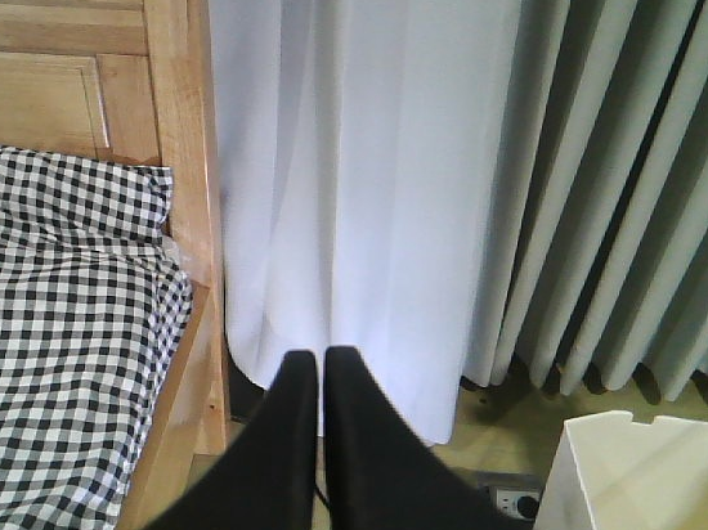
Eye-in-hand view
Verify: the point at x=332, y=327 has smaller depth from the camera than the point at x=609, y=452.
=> No.
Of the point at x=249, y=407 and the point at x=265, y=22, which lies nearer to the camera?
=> The point at x=265, y=22.
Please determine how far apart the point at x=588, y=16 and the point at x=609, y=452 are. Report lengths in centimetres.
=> 59.9 centimeters.
